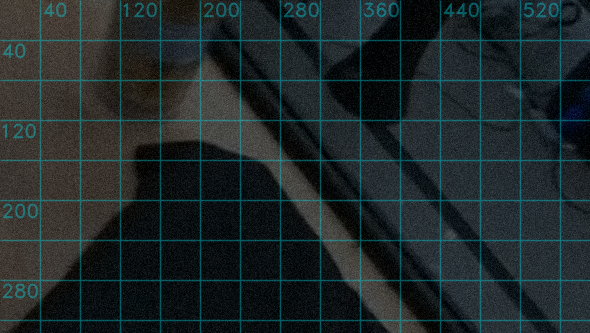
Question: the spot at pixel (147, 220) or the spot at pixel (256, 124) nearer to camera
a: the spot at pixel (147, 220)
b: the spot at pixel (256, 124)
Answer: a

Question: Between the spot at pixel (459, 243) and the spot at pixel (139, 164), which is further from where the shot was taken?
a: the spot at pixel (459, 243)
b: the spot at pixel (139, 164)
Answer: a

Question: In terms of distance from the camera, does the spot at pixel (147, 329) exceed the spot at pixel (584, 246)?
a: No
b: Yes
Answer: a

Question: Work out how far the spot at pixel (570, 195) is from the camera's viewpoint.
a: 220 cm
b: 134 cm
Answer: a

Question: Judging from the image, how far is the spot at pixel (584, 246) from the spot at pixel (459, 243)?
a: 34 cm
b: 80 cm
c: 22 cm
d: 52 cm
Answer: d

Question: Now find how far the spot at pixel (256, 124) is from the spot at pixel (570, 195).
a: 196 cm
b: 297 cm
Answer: a

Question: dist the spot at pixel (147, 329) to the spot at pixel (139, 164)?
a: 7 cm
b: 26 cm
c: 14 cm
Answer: c

